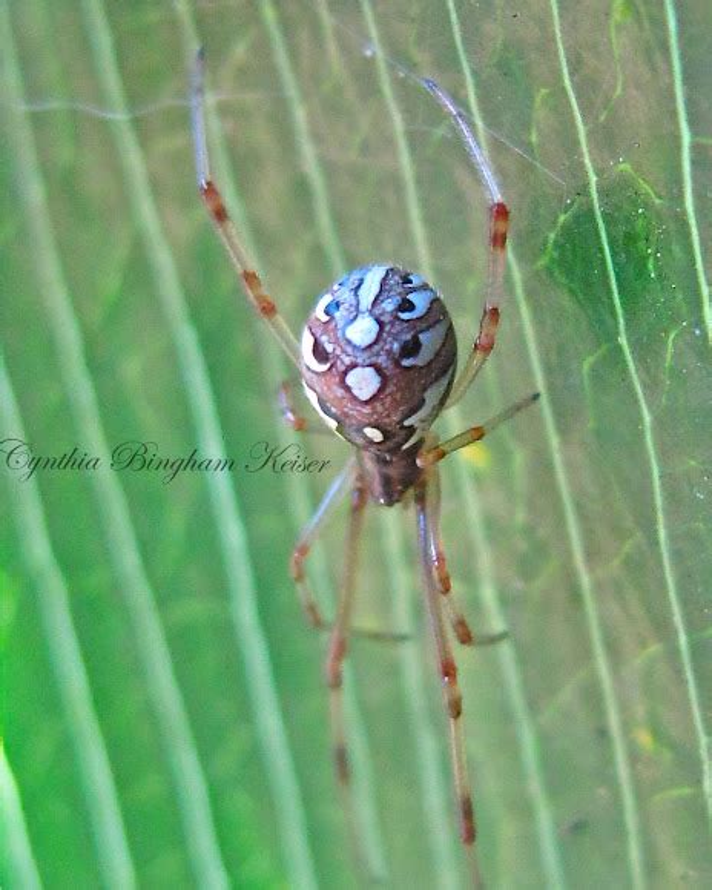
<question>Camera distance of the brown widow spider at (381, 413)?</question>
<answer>I'd say 2.6 inches.</answer>
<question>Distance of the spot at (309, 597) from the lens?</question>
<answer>Roughly 3.0 inches from the viewpoint.</answer>
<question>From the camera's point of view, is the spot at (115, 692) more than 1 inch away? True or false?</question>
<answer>true</answer>
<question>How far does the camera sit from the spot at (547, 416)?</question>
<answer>Looks like 2.7 inches.</answer>
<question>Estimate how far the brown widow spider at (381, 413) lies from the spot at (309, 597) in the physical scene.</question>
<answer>Estimated: 0.5 inches.</answer>
